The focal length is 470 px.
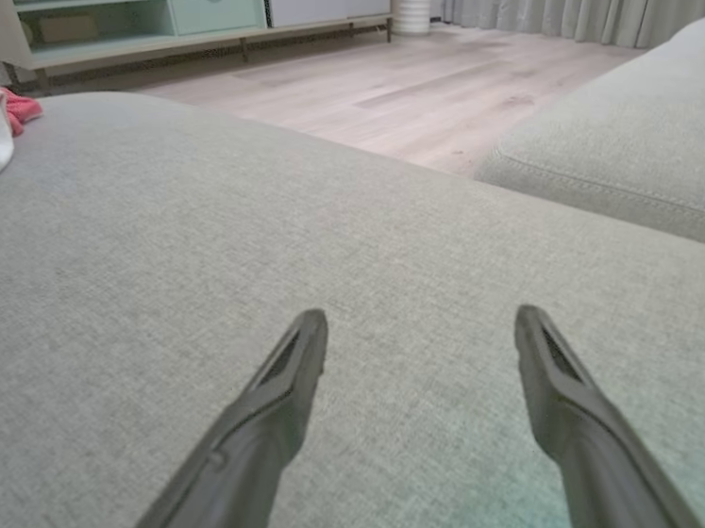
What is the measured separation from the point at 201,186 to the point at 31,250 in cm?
8.5

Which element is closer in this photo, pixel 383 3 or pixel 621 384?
pixel 621 384

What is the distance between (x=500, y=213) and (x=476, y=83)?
2034 mm

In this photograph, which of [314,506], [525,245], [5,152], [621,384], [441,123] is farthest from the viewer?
[441,123]

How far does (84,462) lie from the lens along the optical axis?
125mm

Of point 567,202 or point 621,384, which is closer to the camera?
point 621,384

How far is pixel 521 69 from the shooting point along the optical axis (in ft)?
7.625

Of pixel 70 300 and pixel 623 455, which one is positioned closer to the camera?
pixel 623 455

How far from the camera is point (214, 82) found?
6.901 ft

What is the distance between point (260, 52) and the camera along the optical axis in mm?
2668

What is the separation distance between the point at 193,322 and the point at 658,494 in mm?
148

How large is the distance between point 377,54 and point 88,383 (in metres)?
2.754

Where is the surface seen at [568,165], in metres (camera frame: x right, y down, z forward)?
(0.196, -0.091, 0.405)

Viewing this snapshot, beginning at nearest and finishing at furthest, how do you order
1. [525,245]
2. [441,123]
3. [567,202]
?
[525,245] → [567,202] → [441,123]

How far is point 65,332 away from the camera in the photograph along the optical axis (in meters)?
0.169

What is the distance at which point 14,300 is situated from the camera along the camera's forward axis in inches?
7.36

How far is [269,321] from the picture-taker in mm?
165

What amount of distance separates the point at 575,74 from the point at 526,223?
2.448m

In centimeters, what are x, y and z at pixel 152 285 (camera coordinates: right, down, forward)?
(-7.6, 0.8, 18.9)

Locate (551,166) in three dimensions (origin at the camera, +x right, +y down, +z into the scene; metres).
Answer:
(0.183, -0.091, 0.412)

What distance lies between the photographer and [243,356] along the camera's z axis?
0.496 ft

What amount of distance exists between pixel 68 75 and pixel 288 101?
954 mm

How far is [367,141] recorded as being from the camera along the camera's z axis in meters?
1.477
